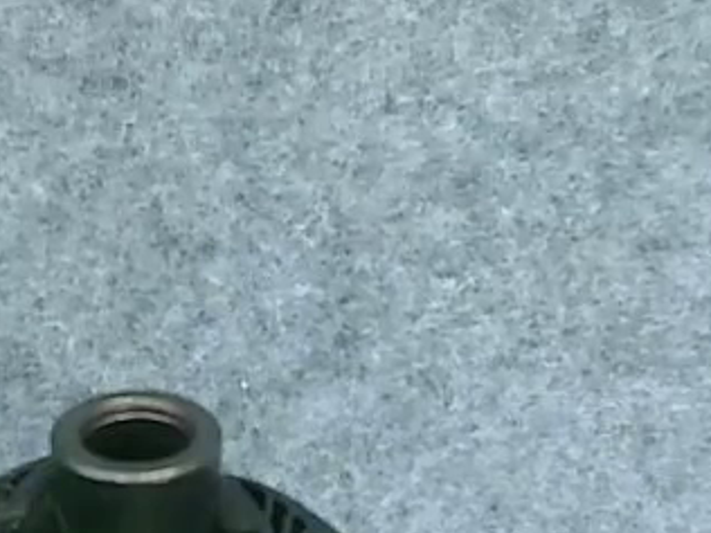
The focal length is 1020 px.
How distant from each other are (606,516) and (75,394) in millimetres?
84

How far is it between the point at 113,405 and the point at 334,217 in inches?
2.24

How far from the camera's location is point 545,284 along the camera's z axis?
0.541 ft

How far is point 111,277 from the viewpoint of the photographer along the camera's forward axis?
0.158m

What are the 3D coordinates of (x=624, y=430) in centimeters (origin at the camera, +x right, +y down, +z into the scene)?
(4.1, 2.5, 16.5)

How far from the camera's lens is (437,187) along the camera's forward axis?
164 mm

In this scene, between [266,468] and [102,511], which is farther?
[266,468]

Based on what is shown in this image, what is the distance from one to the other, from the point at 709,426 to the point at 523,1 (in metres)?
0.072

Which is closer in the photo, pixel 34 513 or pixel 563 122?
pixel 34 513

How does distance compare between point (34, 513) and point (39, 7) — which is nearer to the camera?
point (34, 513)

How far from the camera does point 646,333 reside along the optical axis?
0.166m

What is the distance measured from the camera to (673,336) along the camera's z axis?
0.547 feet

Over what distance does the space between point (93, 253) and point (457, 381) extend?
60 millimetres

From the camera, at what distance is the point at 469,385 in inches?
6.40

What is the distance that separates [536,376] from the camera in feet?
0.537

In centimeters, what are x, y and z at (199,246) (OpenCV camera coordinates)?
(-2.4, -0.3, 16.0)

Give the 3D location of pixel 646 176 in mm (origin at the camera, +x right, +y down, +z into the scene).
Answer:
(45, -14, 168)

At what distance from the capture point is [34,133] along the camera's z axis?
157mm

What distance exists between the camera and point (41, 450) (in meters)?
0.154

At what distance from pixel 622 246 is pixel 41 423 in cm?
9.5

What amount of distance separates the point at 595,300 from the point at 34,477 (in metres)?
0.091
